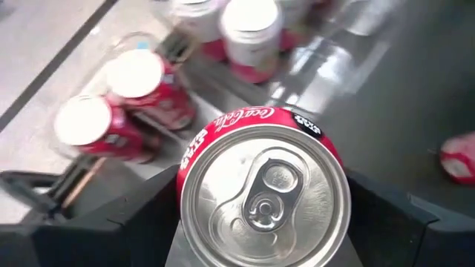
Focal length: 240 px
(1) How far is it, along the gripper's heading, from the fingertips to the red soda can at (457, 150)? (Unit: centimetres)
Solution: Approx. 16.6 cm
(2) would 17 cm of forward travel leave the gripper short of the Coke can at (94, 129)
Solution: Nope
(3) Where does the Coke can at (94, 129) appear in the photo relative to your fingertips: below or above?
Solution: Above
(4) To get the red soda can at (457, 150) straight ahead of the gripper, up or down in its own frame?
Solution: Down
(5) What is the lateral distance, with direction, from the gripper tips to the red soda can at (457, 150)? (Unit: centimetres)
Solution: Right by 25.0 cm
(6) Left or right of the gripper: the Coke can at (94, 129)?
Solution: Left
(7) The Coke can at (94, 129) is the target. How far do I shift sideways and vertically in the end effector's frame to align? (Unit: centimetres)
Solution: Left by 15.7 cm, then down by 2.0 cm
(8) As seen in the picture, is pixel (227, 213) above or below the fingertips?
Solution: Below
